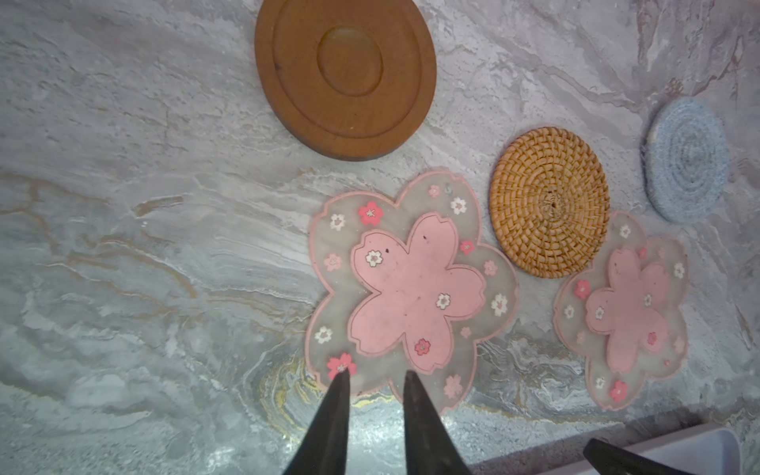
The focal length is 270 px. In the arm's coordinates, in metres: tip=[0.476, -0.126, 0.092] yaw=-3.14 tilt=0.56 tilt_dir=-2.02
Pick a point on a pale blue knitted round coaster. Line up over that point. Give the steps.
Pale blue knitted round coaster: pixel (687, 147)
Spot straight below the gripper: (346, 323)
Offset right in the picture ≈ 0.309 m
Offset up in the picture ≈ 0.127 m
Picture right, in the arm's axes = (cos(yaw), sin(yaw)) = (cos(-3.14), sin(-3.14)) = (-1.000, -0.002)
Picture up, in the arm's axes = (-sin(yaw), cos(yaw)) = (0.002, -1.000)
Move = offset right × picture right + offset up × picture up = 0.309 × (-1.000, -0.002) + 0.127 × (0.002, -1.000) = (-0.309, -0.128) m
Target = tip + move = (0.476, -0.126) + (-0.309, -0.128) = (0.167, -0.254) m
Distance to move = √((-0.309)² + (-0.128)²) = 0.334 m
Already lined up (within 0.02 m)? 0.334 ≥ 0.02, so no
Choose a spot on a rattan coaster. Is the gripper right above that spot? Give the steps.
Rattan coaster: pixel (550, 195)
Spot straight below the gripper: (346, 323)
Offset right in the picture ≈ 0.155 m
Offset up in the picture ≈ 0.080 m
Picture right, in the arm's axes = (cos(yaw), sin(yaw)) = (cos(-3.14), sin(-3.14)) = (-1.000, -0.002)
Picture up, in the arm's axes = (-sin(yaw), cos(yaw)) = (0.002, -1.000)
Move = offset right × picture right + offset up × picture up = 0.155 × (-1.000, -0.002) + 0.080 × (0.002, -1.000) = (-0.155, -0.080) m
Target = tip + move = (0.476, -0.126) + (-0.155, -0.080) = (0.321, -0.206) m
Distance to move = √((-0.155)² + (-0.080)²) = 0.174 m
Lined up (within 0.02 m)? 0.174 ≥ 0.02, so no
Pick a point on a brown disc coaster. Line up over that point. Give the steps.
Brown disc coaster: pixel (344, 56)
Spot straight below the gripper: (346, 323)
Offset right in the picture ≈ -0.002 m
Offset up in the picture ≈ 0.154 m
Picture right, in the arm's axes = (cos(yaw), sin(yaw)) = (cos(-3.14), sin(-3.14)) = (-1.000, -0.002)
Picture up, in the arm's axes = (-sin(yaw), cos(yaw)) = (0.002, -1.000)
Move = offset right × picture right + offset up × picture up = -0.002 × (-1.000, -0.002) + 0.154 × (0.002, -1.000) = (0.002, -0.154) m
Target = tip + move = (0.476, -0.126) + (0.002, -0.154) = (0.478, -0.280) m
Distance to move = √(0.002² + (-0.154)²) = 0.154 m
Already lined up (within 0.02 m)? 0.154 ≥ 0.02, so no
